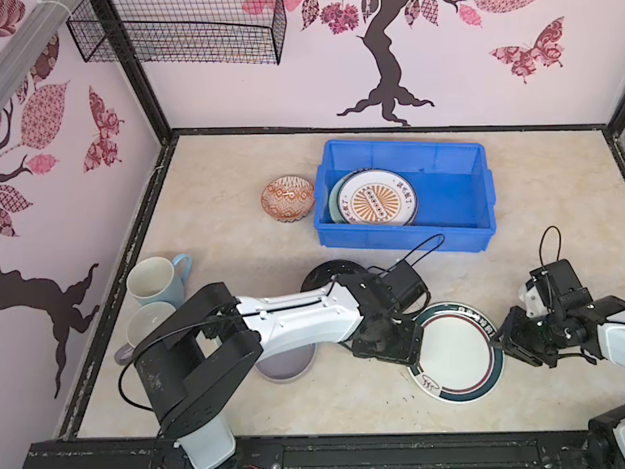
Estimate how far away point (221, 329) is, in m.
0.50
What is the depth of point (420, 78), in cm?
118.0
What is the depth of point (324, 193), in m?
1.06
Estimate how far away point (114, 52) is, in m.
1.04
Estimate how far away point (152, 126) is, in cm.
120.8
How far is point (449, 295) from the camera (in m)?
0.95
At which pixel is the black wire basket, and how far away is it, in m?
(120, 23), 0.994 m
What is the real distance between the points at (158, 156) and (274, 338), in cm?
89.9
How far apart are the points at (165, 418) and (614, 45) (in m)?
1.16
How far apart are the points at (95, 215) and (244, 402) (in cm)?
49.7
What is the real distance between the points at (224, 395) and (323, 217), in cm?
56.2
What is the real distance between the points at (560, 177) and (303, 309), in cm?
80.9
